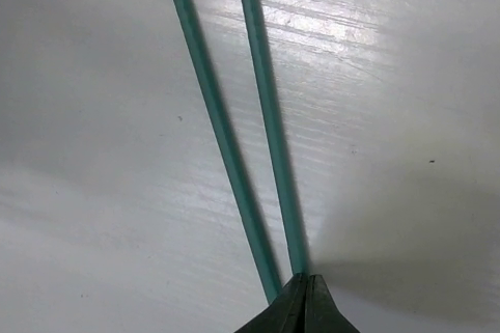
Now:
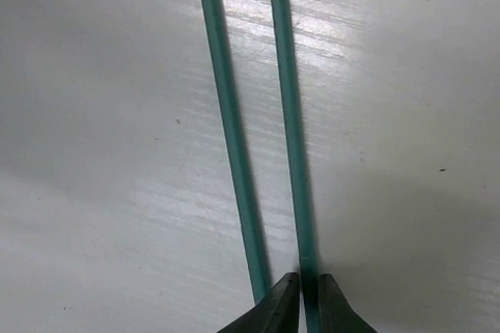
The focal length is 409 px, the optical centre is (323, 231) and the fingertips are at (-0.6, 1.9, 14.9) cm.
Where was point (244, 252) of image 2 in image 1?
[247, 243]
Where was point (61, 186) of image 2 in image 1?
[74, 179]
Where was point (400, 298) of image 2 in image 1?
[395, 289]
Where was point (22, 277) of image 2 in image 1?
[42, 266]
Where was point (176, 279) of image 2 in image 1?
[183, 269]
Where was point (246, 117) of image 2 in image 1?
[241, 113]
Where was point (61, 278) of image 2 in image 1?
[77, 267]
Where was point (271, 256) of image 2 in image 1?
[275, 248]
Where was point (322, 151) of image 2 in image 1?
[314, 145]
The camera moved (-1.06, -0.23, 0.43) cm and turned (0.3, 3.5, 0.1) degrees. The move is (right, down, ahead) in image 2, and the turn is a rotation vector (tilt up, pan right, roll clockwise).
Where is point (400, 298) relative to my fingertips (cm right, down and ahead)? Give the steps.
Match in image 1: (395, 289)
Lens distortion: small
Without the rotation = (395, 289) rotated by (-0.3, -3.5, -0.1) degrees = (370, 291)
Shift in x = 370 - 400 = -30 px
Pixels from centre = 370 - 323 = 47 px
Depth = (focal length * move right - pixels from centre * move ahead) / shift = (409 * (-1.06) - 47 * 0.43) / (-30) = (-433.54 - 20.21) / (-30) = -453.75 / (-30) = 15.1 cm
Right of the camera = (x - centre x) * depth / focal length = (400 - 323) * 15.1 / 409 = 2.8 cm
Down from the camera = (y - centre y) * depth / focal length = (298 - 231) * 15.1 / 409 = 2.5 cm
From the fingertips = (right, down, depth) - fingertips = (2.8, 2.5, 15.1) - (-0.6, 1.9, 14.9) = (3.4, 0.6, 0.2) cm
Between the fingers? maybe
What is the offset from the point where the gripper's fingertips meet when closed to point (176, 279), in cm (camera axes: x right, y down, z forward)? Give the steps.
Match in image 1: (183, 269)
Lens distortion: small
Without the rotation = (183, 269) rotated by (-0.3, -3.5, -0.1) degrees = (154, 272)
Shift in x = 154 - 176 = -22 px
Pixels from centre = 154 - 323 = -169 px
Depth = (focal length * move right - pixels from centre * move ahead) / shift = (409 * (-1.06) - (-169) * 0.43) / (-22) = (-433.54 - (-72.67)) / (-22) = -360.87 / (-22) = 16.4 cm
Right of the camera = (x - centre x) * depth / focal length = (176 - 323) * 16.4 / 409 = -5.9 cm
Down from the camera = (y - centre y) * depth / focal length = (279 - 231) * 16.4 / 409 = 1.9 cm
From the fingertips = (right, down, depth) - fingertips = (-5.9, 1.9, 16.4) - (-0.6, 1.9, 14.9) = (-5.3, 0.0, 1.5) cm
Between the fingers? no
